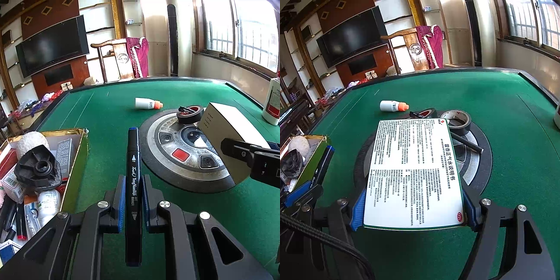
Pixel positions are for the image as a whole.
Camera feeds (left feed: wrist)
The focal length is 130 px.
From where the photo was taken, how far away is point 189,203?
0.462 feet

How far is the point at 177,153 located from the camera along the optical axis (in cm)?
20.5

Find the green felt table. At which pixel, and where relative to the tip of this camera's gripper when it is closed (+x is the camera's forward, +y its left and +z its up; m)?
(110,112), offset (0.198, 0.067, 0.113)

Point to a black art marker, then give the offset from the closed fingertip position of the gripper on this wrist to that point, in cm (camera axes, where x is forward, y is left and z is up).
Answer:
[133, 172], offset (-1.5, -0.2, 1.2)

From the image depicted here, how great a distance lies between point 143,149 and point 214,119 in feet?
0.395

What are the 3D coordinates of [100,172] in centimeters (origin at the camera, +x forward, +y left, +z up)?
(18.4, 5.8, -4.8)

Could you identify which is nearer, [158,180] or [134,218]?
[134,218]

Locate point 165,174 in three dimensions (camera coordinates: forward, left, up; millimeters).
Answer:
(177, -35, -47)

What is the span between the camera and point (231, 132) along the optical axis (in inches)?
4.62

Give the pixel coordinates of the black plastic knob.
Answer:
(38, 170)

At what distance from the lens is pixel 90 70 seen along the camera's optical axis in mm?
1708

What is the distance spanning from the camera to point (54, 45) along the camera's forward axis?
121.3 centimetres

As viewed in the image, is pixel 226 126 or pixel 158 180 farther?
pixel 158 180

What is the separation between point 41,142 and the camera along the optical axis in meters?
0.173

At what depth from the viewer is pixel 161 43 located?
1.573 meters

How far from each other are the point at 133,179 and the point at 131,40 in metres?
1.111

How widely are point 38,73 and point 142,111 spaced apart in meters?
2.210

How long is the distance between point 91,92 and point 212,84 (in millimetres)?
521

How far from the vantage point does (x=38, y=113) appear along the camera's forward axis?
59.13 inches

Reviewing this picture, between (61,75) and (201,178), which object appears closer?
(201,178)
